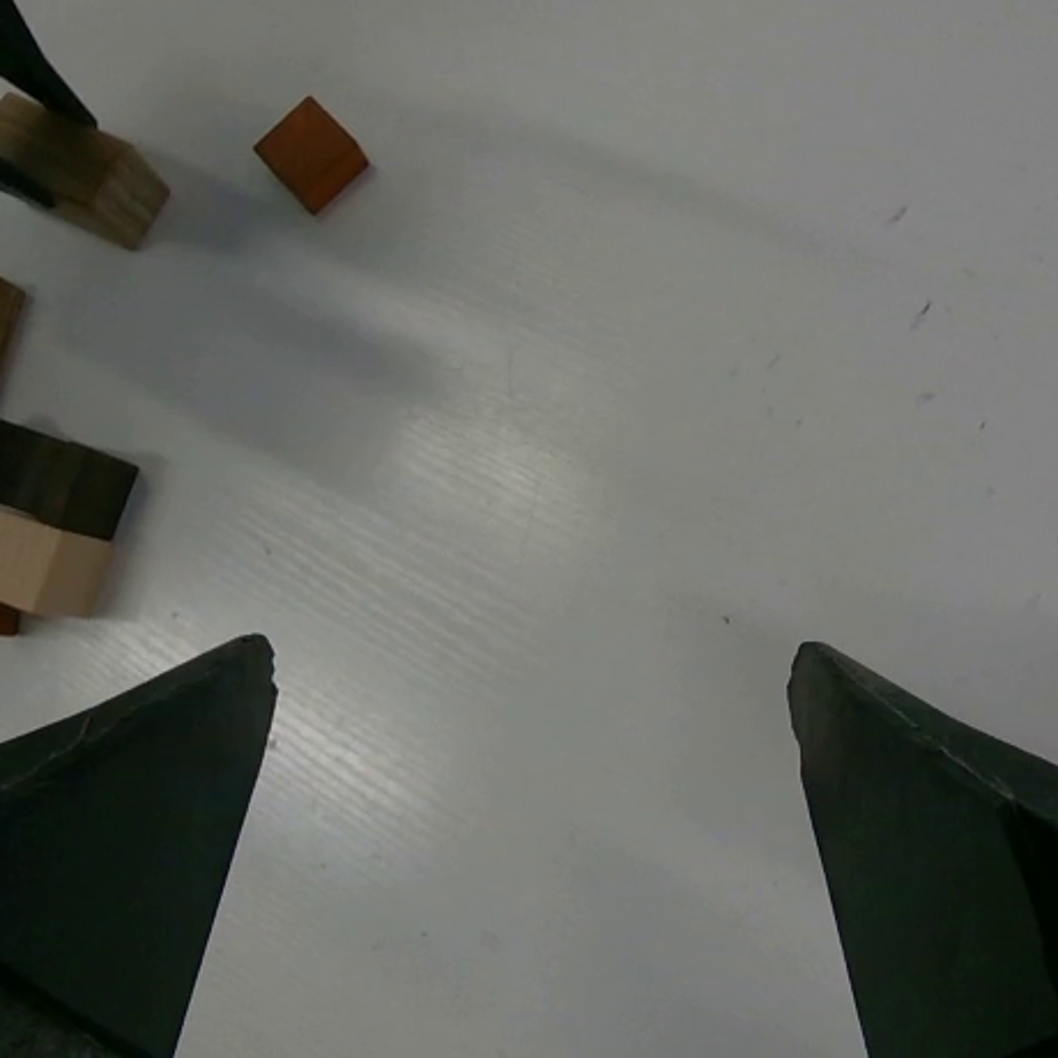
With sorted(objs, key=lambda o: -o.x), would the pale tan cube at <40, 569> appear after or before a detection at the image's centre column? after
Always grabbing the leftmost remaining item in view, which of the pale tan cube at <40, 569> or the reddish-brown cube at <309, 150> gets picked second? the reddish-brown cube
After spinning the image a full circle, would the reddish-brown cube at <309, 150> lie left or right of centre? left
